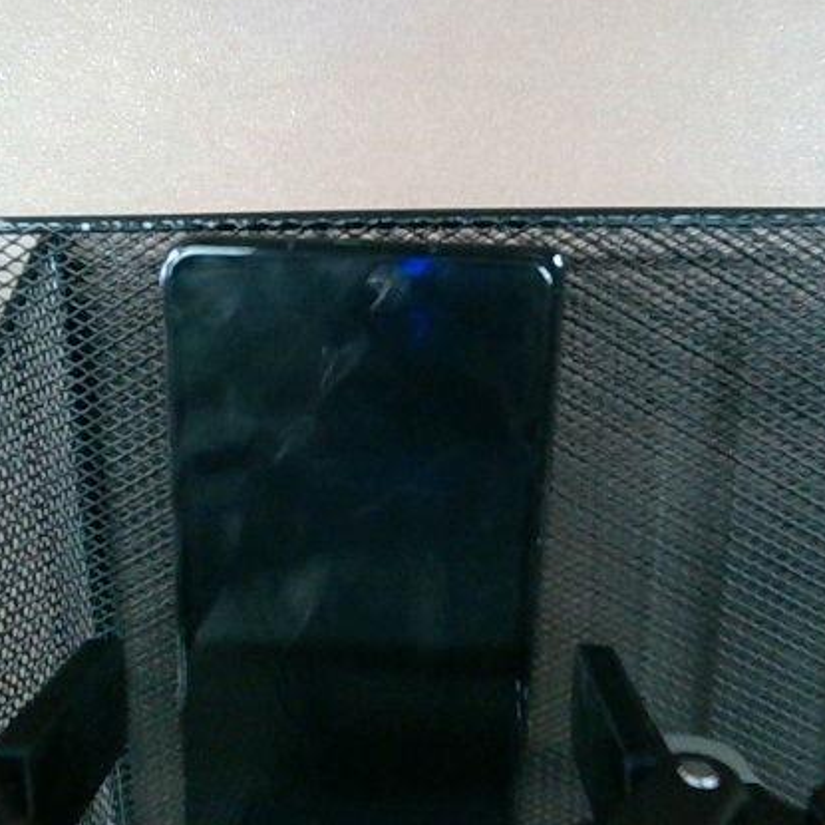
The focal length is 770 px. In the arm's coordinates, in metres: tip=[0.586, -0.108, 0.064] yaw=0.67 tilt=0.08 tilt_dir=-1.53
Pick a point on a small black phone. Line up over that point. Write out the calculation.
Small black phone: at (358, 390)
Where the gripper would land: (355, 664)
Offset right in the image: about 0.004 m
Offset up in the image: about 0.063 m
Image right, in the arm's axes = (cos(yaw), sin(yaw)) = (cos(0.67), sin(0.67)) = (0.784, 0.621)
Image up, in the arm's axes = (-sin(yaw), cos(yaw)) = (-0.621, 0.784)
Move = offset right * image right + offset up * image up = 0.004 * (0.784, 0.621) + 0.063 * (-0.621, 0.784) = (-0.036, 0.052) m
New position = tip + move = (0.586, -0.108) + (-0.036, 0.052) = (0.550, -0.056) m
Length of the move = sqrt((-0.036)^2 + 0.052^2) = 0.063 m
Already lined up (within 0.02 m)? 0.063 >= 0.02, so no
